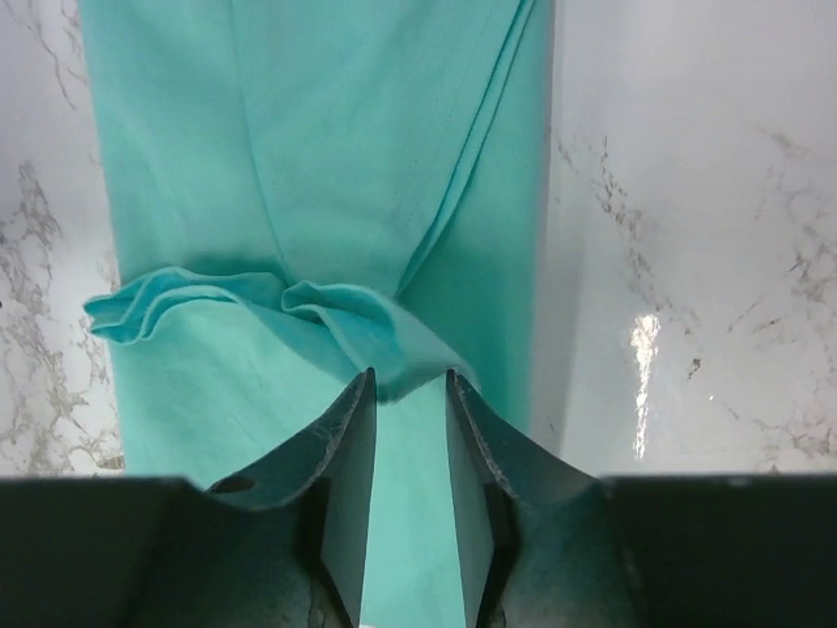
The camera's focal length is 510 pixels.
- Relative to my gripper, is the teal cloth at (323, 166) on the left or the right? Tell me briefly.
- To grasp the teal cloth at (323, 166), the jaws have to slide left.
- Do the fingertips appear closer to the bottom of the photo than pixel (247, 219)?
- Yes.
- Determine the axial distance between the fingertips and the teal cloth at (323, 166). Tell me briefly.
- The axial distance from the jaws to the teal cloth at (323, 166) is 11.2 cm.
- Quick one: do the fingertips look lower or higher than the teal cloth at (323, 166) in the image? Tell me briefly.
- In the image, the fingertips appear lower than the teal cloth at (323, 166).
